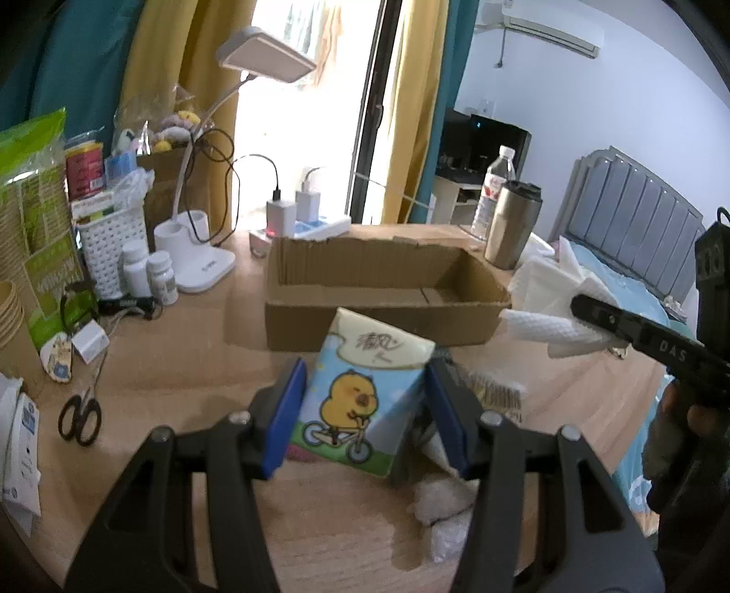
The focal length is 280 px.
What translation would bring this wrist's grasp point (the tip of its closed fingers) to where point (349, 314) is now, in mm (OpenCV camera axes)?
(-6, -27, -11)

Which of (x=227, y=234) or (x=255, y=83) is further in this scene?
(x=255, y=83)

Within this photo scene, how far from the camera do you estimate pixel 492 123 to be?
4.990 ft

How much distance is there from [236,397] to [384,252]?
9.50 inches

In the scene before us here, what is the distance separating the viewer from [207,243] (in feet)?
1.181

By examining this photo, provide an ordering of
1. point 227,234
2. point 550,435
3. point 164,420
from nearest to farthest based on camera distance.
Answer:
point 550,435, point 164,420, point 227,234

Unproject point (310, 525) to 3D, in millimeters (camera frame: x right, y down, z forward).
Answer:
(-36, 157, 140)

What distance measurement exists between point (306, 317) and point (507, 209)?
406mm

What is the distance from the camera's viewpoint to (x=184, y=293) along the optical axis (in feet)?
1.010

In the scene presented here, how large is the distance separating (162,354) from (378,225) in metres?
0.472

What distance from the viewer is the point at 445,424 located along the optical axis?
0.273 ft

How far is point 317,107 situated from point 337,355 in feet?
5.650

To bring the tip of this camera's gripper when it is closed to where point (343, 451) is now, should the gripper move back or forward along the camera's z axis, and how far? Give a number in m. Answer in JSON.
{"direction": "back", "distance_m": 0.032}

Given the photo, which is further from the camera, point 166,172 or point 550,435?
point 166,172

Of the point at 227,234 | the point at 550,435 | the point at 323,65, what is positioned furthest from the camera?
the point at 323,65

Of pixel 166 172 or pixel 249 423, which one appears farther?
pixel 166 172

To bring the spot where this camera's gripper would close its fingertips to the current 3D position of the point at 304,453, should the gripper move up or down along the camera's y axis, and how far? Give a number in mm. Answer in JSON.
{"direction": "down", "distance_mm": 87}

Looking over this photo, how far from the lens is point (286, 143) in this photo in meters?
1.551

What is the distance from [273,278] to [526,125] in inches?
87.29

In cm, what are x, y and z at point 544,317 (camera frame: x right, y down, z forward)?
(12.9, 1.6, 16.9)

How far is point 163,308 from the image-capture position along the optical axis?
0.279 meters

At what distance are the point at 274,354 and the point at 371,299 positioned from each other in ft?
0.470

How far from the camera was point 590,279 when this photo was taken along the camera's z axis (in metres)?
0.159

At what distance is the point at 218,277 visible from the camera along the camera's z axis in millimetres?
338

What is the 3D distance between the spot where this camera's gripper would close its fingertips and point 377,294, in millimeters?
238

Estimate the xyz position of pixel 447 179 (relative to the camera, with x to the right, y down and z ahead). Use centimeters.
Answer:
(41.4, -56.8, 125.5)

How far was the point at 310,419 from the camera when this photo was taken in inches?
4.04
